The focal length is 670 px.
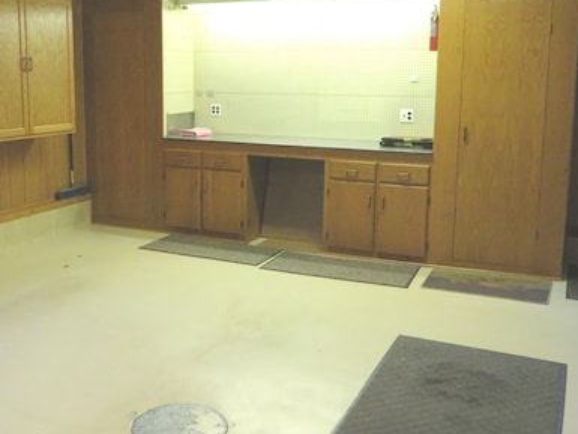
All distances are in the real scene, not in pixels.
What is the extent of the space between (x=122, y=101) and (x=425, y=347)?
3629mm

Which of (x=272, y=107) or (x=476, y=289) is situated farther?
(x=272, y=107)

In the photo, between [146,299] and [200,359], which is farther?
[146,299]

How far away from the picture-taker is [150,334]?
12.4 feet

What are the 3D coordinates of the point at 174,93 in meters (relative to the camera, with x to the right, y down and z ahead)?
(-1.04, -1.12, 6.02)

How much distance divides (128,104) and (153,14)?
841mm

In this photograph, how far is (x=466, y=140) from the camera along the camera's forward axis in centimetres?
497

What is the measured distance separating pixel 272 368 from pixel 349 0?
336 centimetres

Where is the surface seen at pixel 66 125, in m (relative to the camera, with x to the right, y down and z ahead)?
(-1.87, -0.77, 5.48)

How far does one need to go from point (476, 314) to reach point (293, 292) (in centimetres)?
115

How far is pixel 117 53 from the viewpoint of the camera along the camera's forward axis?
5932mm

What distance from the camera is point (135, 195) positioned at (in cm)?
610

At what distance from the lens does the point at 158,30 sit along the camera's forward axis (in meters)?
5.74

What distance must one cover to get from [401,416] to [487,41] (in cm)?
290

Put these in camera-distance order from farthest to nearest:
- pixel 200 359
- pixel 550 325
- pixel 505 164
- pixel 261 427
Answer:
pixel 505 164
pixel 550 325
pixel 200 359
pixel 261 427

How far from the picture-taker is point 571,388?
3342 millimetres

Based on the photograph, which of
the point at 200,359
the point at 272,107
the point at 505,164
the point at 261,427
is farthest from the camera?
the point at 272,107

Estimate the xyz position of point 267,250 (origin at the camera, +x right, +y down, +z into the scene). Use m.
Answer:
(-0.18, 0.27, 5.59)

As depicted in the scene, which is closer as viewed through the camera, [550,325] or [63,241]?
[550,325]

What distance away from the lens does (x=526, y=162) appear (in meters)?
4.88

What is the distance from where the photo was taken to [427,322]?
13.5ft

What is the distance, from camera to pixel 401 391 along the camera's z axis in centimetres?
324

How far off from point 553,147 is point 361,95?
1.56 meters
